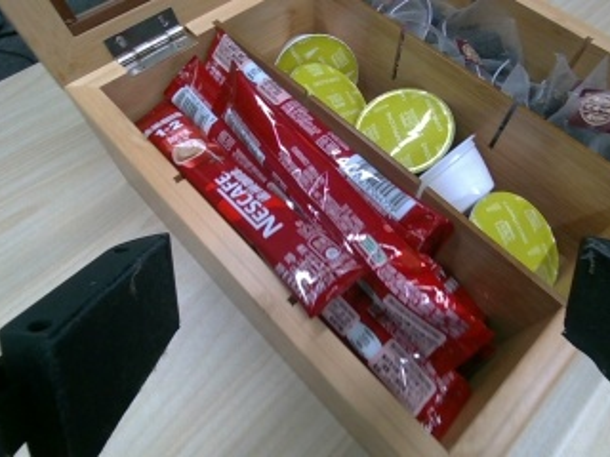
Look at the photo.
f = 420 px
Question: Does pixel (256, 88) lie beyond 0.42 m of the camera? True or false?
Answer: False

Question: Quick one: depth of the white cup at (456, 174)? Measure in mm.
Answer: 195 mm

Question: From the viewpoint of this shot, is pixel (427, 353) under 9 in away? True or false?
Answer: True

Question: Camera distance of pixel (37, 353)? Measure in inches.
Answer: 2.3 in

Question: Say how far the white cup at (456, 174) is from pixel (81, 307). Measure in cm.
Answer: 17.3 cm

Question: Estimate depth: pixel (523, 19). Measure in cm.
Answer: 22.6 cm

